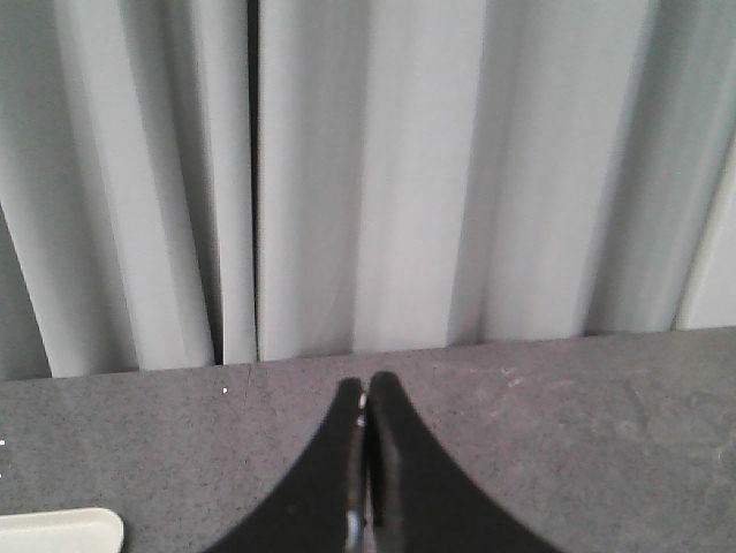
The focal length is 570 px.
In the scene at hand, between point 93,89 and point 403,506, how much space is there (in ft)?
1.82

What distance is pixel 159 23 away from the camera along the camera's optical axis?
20.15 inches

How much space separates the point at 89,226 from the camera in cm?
61.9

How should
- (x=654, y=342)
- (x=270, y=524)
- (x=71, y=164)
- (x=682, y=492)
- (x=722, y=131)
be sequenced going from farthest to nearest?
(x=654, y=342) > (x=722, y=131) > (x=71, y=164) > (x=682, y=492) > (x=270, y=524)

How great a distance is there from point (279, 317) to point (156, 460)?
0.20 meters

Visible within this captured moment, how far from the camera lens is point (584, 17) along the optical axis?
552 mm

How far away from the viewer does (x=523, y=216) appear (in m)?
0.67

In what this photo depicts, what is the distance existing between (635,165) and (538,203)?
115 millimetres

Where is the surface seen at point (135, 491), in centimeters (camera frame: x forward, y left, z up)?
(53.4, 21.6, -19.9)

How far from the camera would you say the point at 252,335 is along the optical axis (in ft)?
2.24

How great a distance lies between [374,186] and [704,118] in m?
0.36

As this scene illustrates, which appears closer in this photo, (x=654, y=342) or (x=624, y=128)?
(x=624, y=128)

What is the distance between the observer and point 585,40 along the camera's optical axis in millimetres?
563

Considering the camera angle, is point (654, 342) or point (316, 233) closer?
point (316, 233)

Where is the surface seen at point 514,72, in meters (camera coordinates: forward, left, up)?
(0.584, -0.151, 0.211)

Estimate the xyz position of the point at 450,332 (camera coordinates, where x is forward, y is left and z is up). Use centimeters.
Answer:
(71.8, -10.5, -7.0)

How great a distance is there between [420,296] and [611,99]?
298 mm

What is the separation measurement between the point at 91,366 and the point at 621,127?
0.66 metres

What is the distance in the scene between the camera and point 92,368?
2.260 ft

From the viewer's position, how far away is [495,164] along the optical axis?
63.0 cm

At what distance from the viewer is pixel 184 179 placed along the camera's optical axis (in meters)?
0.59

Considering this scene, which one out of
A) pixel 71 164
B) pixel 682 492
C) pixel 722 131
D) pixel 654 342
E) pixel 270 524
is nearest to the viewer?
pixel 270 524

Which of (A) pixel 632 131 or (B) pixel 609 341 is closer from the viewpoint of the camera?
(A) pixel 632 131
